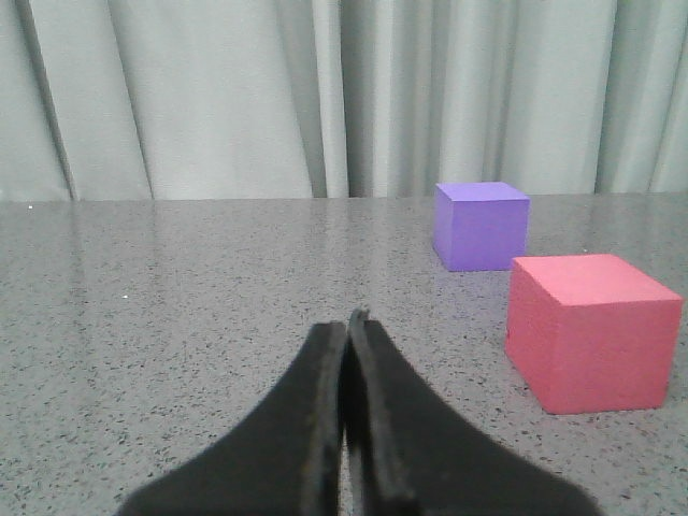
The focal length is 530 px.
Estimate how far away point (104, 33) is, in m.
0.580
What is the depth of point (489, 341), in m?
0.323
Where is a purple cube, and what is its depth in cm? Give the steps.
Location: (481, 223)
Edge pixels: (433, 226), (527, 226)
Apparent span = 527 − 433 = 94 px
Physical span ≈ 8.0 cm
Depth = focal length × physical span / apparent span = 530 × 8.0 / 94 = 45.1 cm
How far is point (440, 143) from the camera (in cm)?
66.5
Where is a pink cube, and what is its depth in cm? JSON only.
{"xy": [590, 332], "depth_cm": 24.2}
